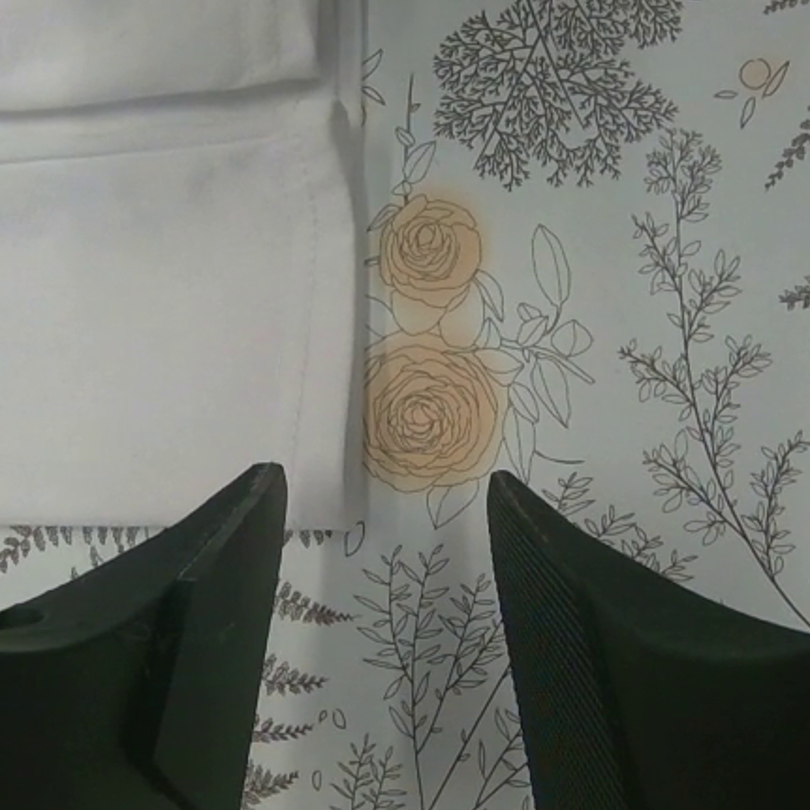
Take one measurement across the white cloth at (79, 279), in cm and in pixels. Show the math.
Physical span ≈ 11.0 cm
Endpoints: (79, 109), (79, 521)
Span in the image = 521 - 109 = 412 px
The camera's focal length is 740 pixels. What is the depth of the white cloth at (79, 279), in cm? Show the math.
Depth = focal length × physical span / span in the image = 740 × 11.0 / 412 = 19.8 cm
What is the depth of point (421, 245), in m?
0.19
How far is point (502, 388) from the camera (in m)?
0.18
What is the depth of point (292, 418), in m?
0.19
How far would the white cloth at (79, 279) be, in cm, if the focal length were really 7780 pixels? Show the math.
Depth = focal length × physical span / span in the image = 7780 × 11.0 / 412 = 207.7 cm
